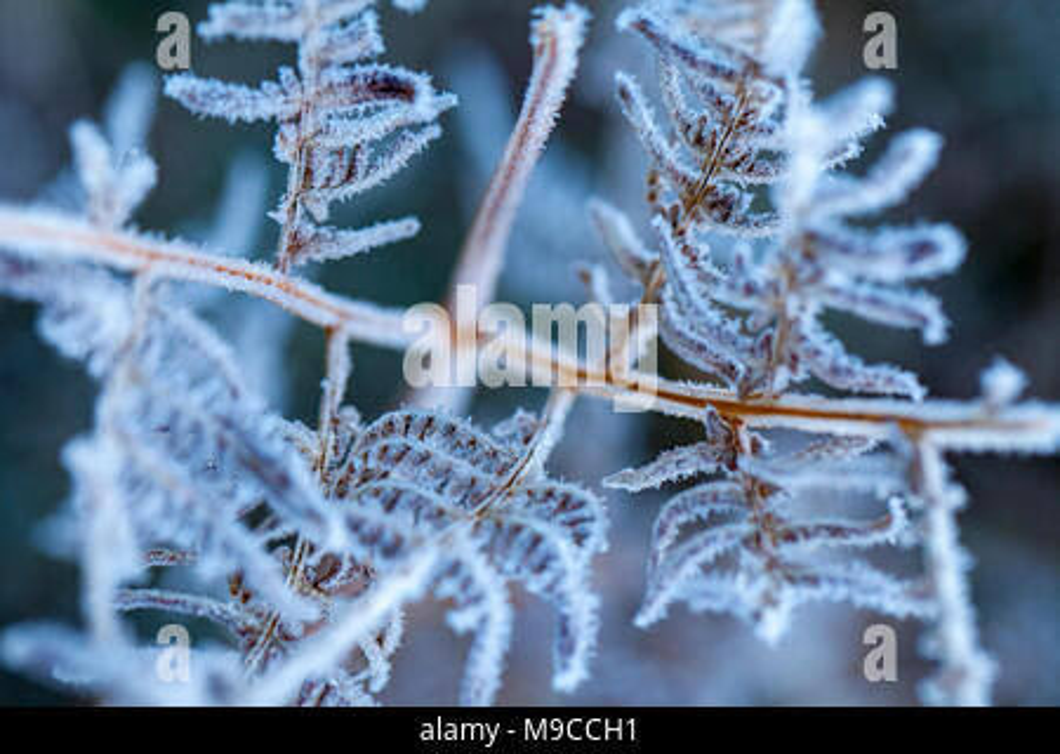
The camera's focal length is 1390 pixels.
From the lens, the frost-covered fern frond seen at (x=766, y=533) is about 6.3 inches away.
